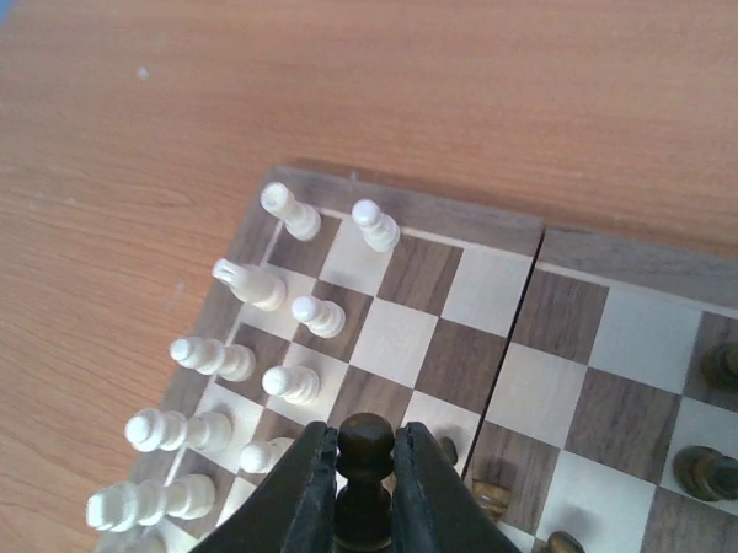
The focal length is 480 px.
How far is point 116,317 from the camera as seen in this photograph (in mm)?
286

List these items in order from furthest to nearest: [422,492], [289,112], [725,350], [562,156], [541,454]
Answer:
[289,112]
[562,156]
[541,454]
[725,350]
[422,492]

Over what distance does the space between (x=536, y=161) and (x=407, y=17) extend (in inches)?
4.97

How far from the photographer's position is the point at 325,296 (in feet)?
0.708

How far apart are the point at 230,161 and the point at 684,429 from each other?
0.864 ft

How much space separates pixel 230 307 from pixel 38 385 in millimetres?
157

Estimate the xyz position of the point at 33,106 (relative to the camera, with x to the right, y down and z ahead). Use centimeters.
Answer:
(-27.5, -14.0, 38.8)

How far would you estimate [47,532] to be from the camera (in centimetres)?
25.5

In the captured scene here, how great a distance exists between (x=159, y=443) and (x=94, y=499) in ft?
0.086

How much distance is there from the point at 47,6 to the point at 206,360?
432 millimetres

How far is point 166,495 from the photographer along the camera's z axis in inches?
7.10

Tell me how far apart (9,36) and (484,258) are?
1.627 feet

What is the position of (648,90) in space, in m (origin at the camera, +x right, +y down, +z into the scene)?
(0.130, -0.086, 0.223)

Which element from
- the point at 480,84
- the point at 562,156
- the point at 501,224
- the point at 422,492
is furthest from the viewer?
the point at 480,84

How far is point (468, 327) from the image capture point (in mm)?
190

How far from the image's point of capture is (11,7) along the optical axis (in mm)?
452

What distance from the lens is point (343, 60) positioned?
29.1 cm

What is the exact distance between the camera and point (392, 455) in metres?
0.087

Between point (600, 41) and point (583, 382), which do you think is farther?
point (600, 41)

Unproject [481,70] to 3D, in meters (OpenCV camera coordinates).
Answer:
(0.060, -0.110, 0.256)

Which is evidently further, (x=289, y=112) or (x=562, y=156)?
(x=289, y=112)

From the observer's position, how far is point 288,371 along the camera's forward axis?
18.6cm
